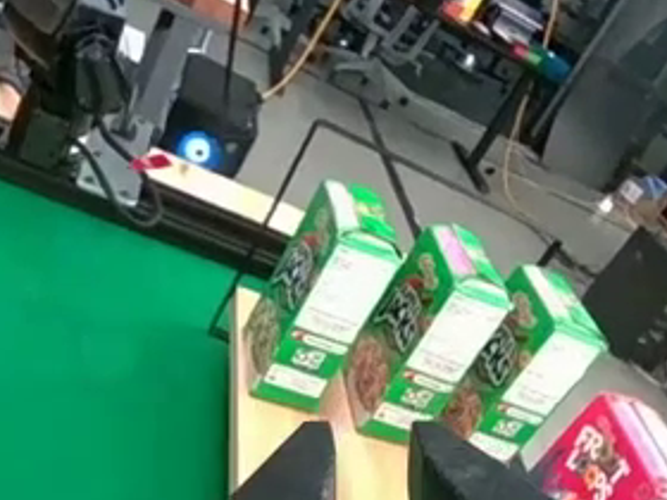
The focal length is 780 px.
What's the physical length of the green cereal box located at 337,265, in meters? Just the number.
0.136
